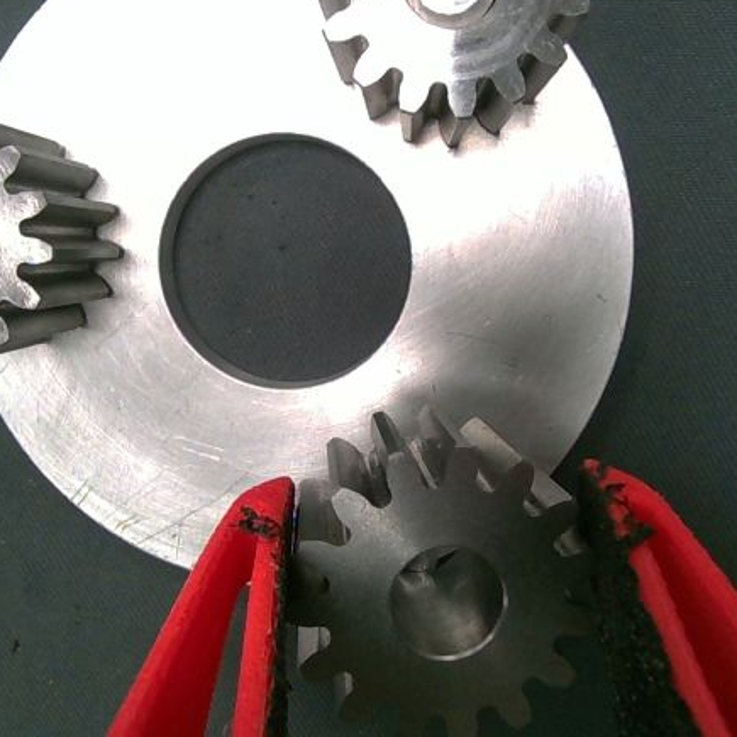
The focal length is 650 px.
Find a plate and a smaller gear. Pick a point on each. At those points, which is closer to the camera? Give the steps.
Plate: pixel (543, 331), depth: about 13.0 cm
Smaller gear: pixel (444, 592), depth: about 9.1 cm
Depths: 9.1 < 13.0
Closer: smaller gear
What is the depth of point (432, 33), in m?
0.098
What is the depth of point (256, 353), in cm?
13.7
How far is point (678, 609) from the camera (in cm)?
7.3
